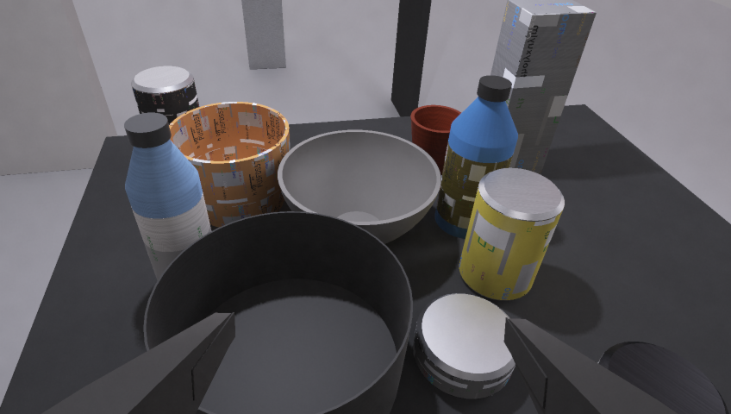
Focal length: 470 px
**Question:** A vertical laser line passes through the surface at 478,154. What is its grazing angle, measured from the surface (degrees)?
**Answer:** 0 degrees

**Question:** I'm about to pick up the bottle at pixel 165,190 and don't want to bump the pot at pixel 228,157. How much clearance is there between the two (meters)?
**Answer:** 0.039 metres

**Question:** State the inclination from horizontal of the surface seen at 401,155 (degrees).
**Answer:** 70 degrees

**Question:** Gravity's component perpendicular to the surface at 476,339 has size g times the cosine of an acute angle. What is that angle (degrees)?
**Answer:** 0 degrees

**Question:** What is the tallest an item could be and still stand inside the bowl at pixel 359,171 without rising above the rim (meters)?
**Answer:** 0.077 metres

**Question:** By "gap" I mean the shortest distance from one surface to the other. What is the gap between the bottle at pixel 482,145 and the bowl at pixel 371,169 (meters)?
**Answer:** 0.011 metres

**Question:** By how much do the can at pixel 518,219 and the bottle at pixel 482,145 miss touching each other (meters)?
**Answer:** 0.017 metres

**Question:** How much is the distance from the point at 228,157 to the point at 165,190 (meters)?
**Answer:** 0.229 metres

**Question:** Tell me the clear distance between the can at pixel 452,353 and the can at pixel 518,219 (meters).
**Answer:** 0.027 metres

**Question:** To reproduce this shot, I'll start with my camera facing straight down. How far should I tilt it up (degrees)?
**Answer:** 51 degrees

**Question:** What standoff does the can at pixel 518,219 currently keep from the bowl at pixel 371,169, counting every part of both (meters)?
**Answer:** 0.035 metres

